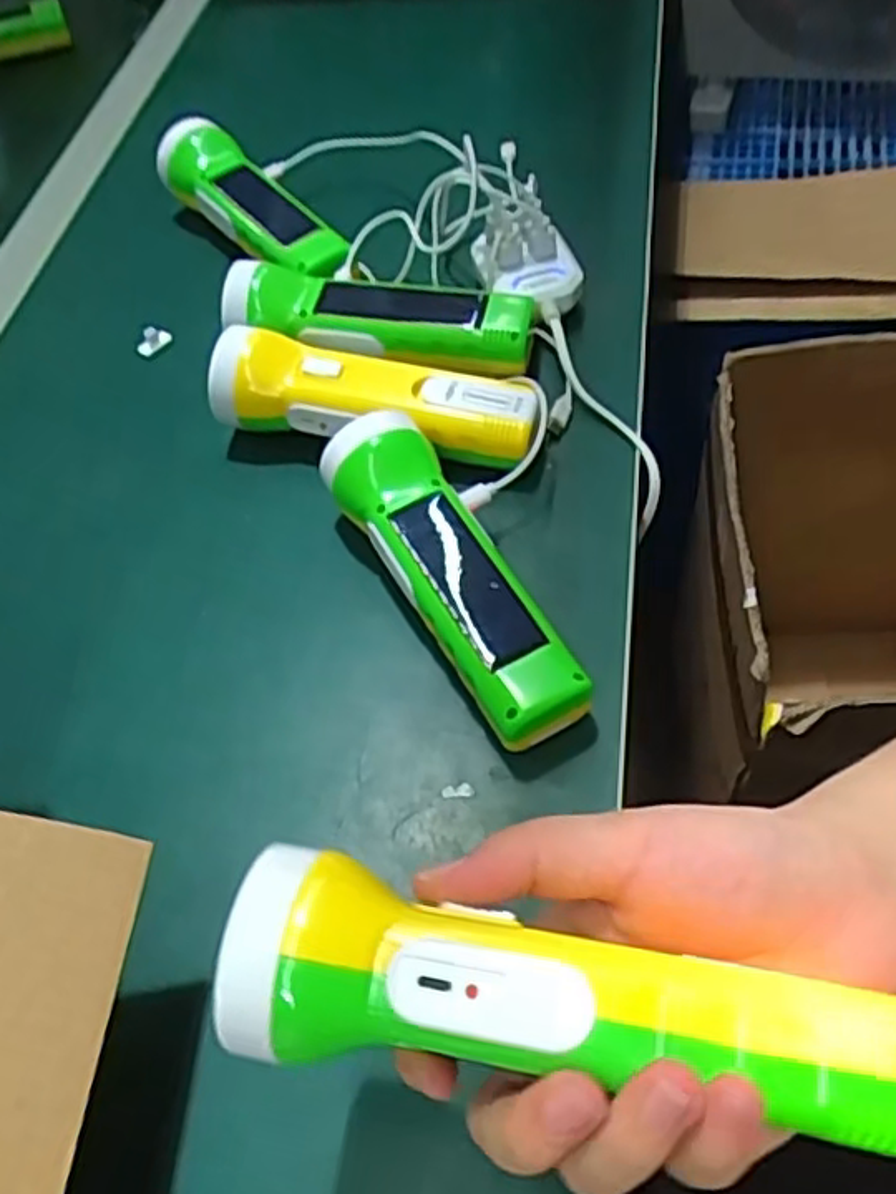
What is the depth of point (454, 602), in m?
0.395
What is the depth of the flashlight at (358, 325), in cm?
52.3
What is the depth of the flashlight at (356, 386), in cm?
49.0
